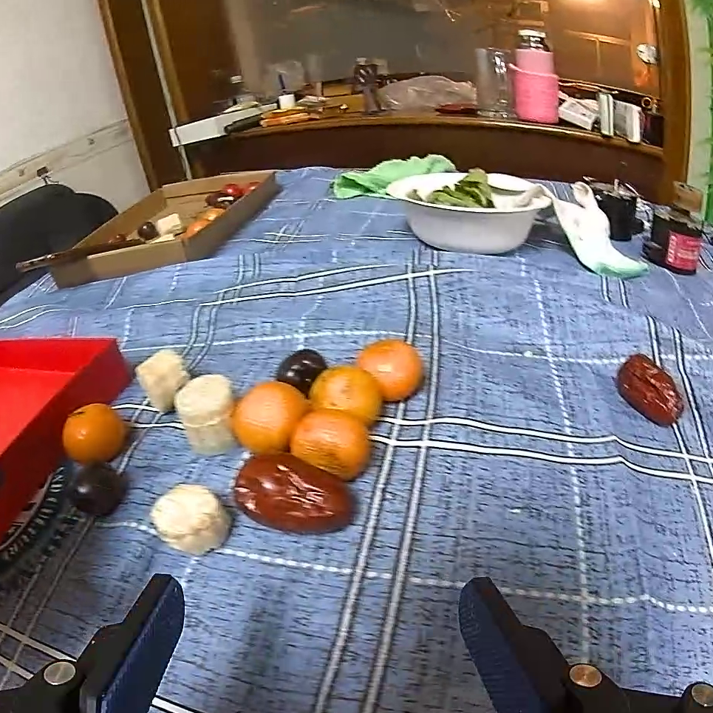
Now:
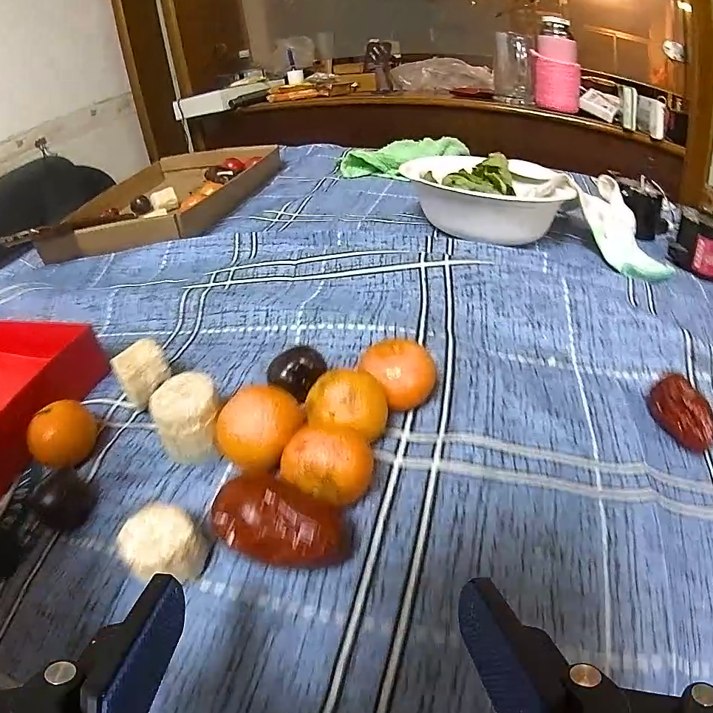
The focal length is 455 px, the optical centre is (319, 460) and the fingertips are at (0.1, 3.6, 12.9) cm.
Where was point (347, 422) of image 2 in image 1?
[347, 410]
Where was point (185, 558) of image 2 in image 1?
[211, 527]
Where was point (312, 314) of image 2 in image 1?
[313, 323]
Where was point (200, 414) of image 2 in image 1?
[219, 409]
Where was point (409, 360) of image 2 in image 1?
[399, 357]
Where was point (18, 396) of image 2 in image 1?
[51, 402]
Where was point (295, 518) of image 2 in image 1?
[305, 488]
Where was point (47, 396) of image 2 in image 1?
[76, 403]
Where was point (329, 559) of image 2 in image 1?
[335, 521]
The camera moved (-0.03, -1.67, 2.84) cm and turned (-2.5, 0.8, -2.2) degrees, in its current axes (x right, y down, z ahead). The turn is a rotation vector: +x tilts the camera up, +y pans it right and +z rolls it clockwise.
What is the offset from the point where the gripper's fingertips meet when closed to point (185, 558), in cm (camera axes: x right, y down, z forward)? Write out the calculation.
Match in image 1: (211, 527)
Lens distortion: small
With the camera's turn undone = (211, 527) rotated by (2.5, -0.8, 2.2) degrees = (203, 503)
Parallax in y = 503 - 558 = -55 px
Pixels from centre = 503 - 460 = 43 px
Depth = (focal length * move down - pixels from centre * move ahead) / parallax = (455 * (-1.67) - 43 * 2.84) / (-55) = (-759.85 - 122.12) / (-55) = -881.97 / (-55) = 16.0 cm
Right of the camera: about -4.9 cm
Down from the camera: about 3.6 cm
Offset = (right, down, depth) - fingertips = (-4.9, 3.6, 16.0) - (0.1, 3.6, 12.9) = (-5.0, 0.0, 3.1) cm
Would the fingertips close on that exact spot? no
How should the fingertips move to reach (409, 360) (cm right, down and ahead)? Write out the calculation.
Match in image 1: (399, 357)
Lens distortion: small
With the camera's turn undone = (399, 357) rotated by (2.5, -0.8, 2.2) degrees = (398, 339)
Parallax in y = 339 - 360 = -21 px
Pixels from centre = 339 - 460 = -121 px
Depth = (focal length * move down - pixels from centre * move ahead) / parallax = (455 * (-1.67) - (-121) * 2.84) / (-21) = (-759.85 - (-343.64)) / (-21) = -416.21 / (-21) = 19.8 cm
Right of the camera: about 4.0 cm
Down from the camera: about -4.5 cm
Offset = (right, down, depth) - fingertips = (4.0, -4.5, 19.8) - (0.1, 3.6, 12.9) = (3.9, -8.1, 6.9) cm
Would the fingertips close on that exact spot? no
